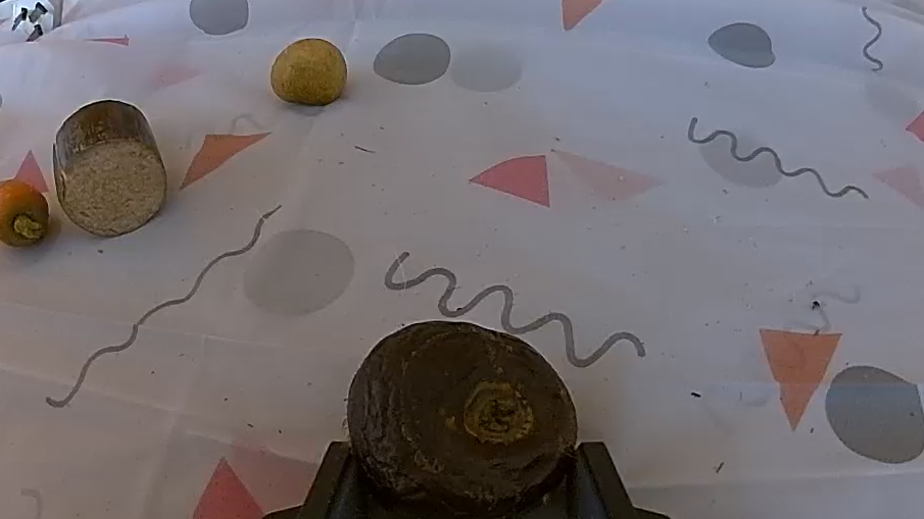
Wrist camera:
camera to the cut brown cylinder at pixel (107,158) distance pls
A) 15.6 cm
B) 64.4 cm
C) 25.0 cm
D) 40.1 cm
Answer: A
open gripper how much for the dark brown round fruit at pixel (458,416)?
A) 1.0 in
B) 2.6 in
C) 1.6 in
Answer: C
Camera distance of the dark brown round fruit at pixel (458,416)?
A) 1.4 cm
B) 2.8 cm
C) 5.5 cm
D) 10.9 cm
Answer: D
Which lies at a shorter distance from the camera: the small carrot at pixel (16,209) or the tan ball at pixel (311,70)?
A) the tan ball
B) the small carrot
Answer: B
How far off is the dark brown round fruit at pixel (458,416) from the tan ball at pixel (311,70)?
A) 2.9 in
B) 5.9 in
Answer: B
